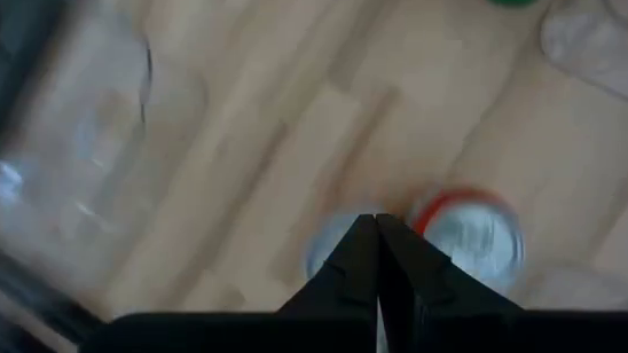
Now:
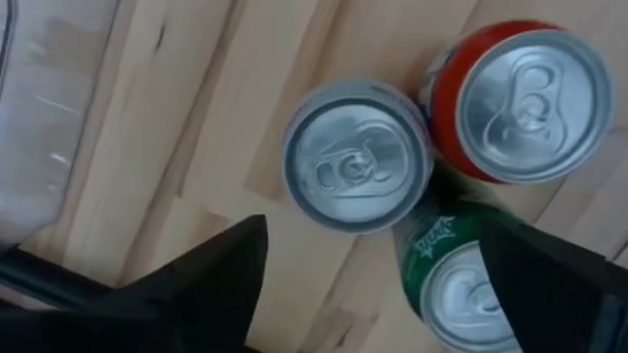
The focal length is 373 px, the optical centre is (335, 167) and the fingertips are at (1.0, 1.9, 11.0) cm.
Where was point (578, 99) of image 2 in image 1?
[504, 244]
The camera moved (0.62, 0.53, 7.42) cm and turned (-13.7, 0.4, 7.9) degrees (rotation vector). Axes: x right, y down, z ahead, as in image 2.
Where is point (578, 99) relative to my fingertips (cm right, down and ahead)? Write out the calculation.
Same point in image 1: (504, 244)
Lens distortion: small
Without the rotation = (504, 244) rotated by (13.7, -0.4, -7.9) degrees = (501, 131)
Disparity in x = 501 − 578 = -77 px
Pixels from centre = 501 − 335 = 166 px
Depth = (focal length × move right − pixels from centre × move ahead) ÷ disparity = (373 × 0.62 − 166 × 7.42) ÷ (-77) = (231.26 − 1231.72) ÷ (-77) = -1000.46 ÷ (-77) = 13.0 cm
Right of the camera = (x − centre x) × depth ÷ focal length = (578 − 335) × 13.0 ÷ 373 = 8.5 cm
Down from the camera = (y − centre y) × depth ÷ focal length = (99 − 167) × 13.0 ÷ 373 = -2.4 cm
Offset = (right, down, depth) − fingertips = (8.5, -2.4, 13.0) − (1.0, 1.9, 11.0) = (7.5, -4.3, 2.0) cm
Would closing now pinch that exact spot? no
